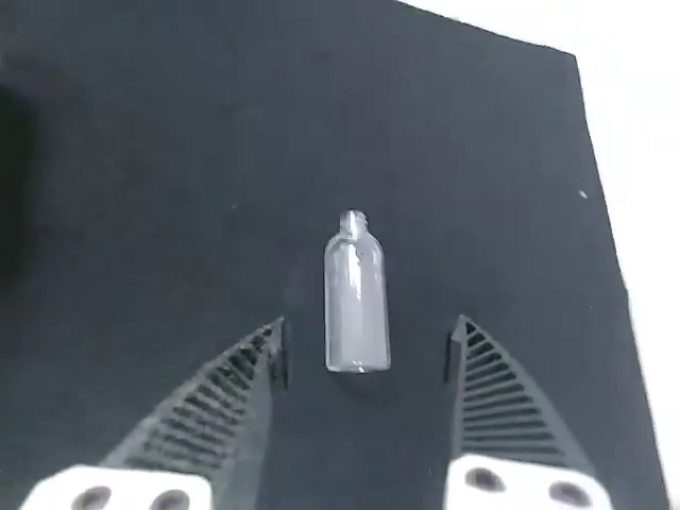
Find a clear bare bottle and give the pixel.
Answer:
[356,303]

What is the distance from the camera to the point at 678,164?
468mm
